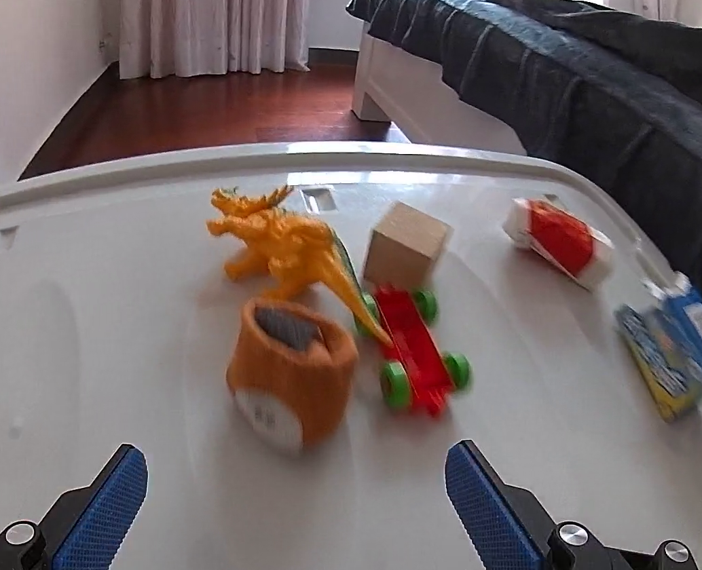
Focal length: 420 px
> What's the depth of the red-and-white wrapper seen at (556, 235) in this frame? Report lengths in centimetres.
Depth: 25.3 centimetres.
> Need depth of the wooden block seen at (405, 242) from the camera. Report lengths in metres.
About 0.207 metres.
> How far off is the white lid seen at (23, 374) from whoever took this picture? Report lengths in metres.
Looks like 0.150 metres.
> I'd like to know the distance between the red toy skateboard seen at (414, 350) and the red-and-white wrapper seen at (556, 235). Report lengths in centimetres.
14.5 centimetres or so.
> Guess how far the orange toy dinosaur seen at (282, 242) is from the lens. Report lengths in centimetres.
Approximately 19.3 centimetres.
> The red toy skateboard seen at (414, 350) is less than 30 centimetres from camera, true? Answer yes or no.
Yes
